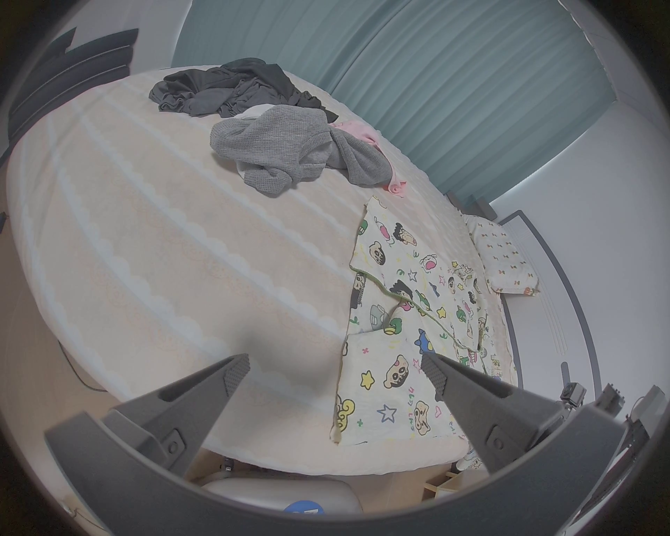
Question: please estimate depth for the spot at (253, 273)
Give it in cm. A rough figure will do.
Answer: 17 centimetres

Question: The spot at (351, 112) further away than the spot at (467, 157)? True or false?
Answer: False

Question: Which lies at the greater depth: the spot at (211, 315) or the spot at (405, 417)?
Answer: The spot at (405, 417)

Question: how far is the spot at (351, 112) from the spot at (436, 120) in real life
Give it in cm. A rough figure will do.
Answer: 67 centimetres

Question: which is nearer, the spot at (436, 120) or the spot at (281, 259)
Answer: The spot at (281, 259)

